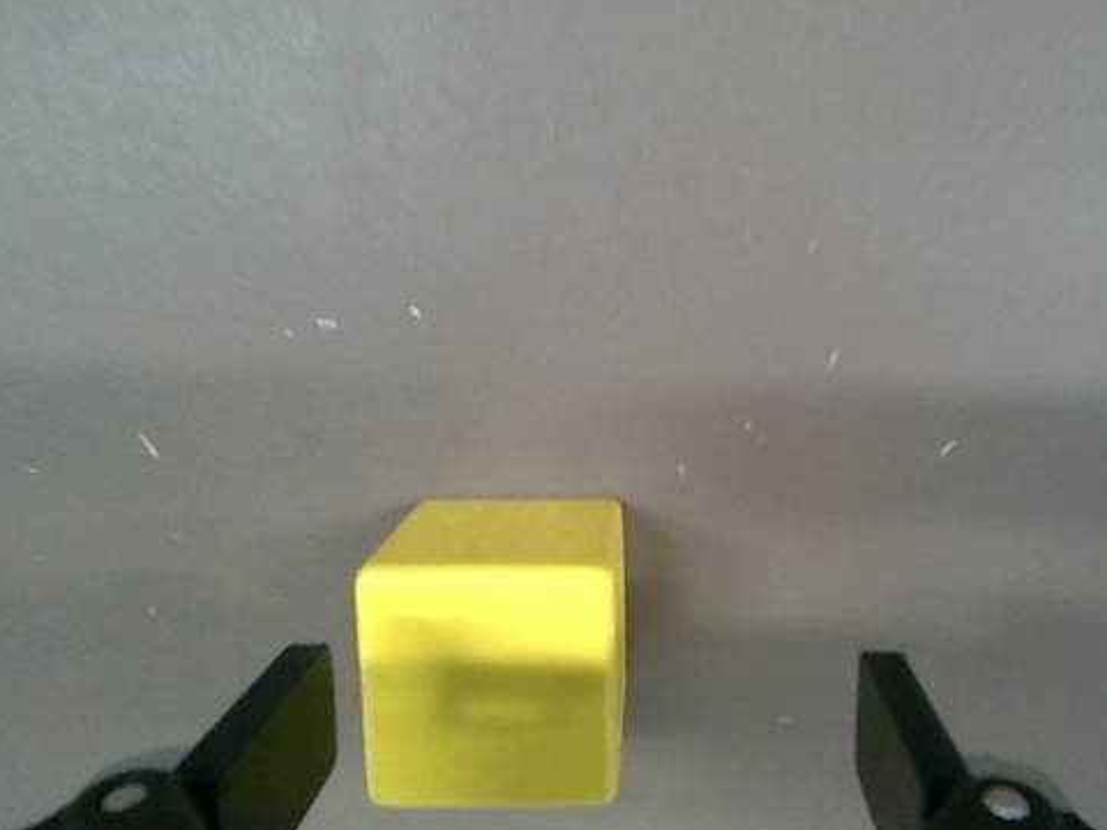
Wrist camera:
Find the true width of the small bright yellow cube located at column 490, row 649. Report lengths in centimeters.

5.3 centimeters

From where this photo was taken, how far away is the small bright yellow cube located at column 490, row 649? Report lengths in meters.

0.175 meters

